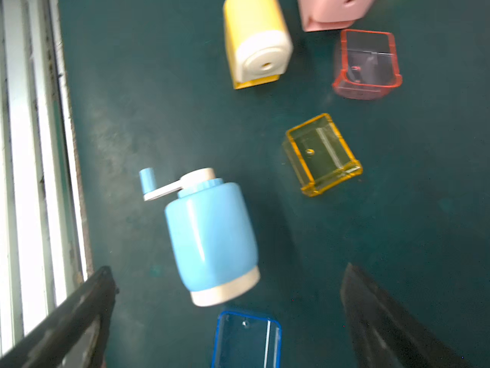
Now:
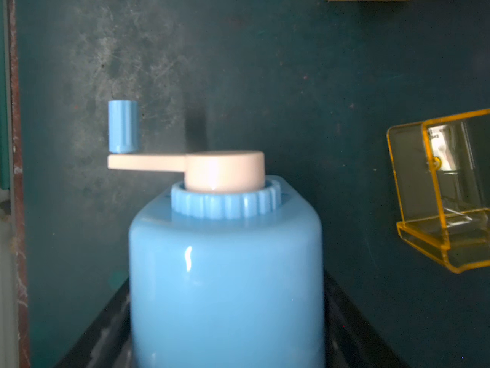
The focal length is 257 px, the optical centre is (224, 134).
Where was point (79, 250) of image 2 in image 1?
[128, 257]
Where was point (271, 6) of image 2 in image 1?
[211, 98]
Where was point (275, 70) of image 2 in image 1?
[220, 127]
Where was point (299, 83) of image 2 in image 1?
[234, 130]
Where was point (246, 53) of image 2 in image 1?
[203, 122]
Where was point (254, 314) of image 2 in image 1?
[219, 205]
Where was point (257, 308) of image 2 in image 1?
[220, 203]
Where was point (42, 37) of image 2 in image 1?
[91, 141]
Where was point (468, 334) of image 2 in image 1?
[358, 240]
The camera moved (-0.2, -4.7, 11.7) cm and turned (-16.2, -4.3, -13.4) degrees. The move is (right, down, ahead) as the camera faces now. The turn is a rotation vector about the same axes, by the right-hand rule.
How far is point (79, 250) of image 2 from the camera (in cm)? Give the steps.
In image 1: (128, 257)
Lens distortion: small, but non-square pixels can throw off triangulation
Estimated depth ≈ 14.7 cm
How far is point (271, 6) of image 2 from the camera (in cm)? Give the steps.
In image 1: (211, 98)
Lens distortion: small, but non-square pixels can throw off triangulation
Estimated depth ≈ 14.3 cm
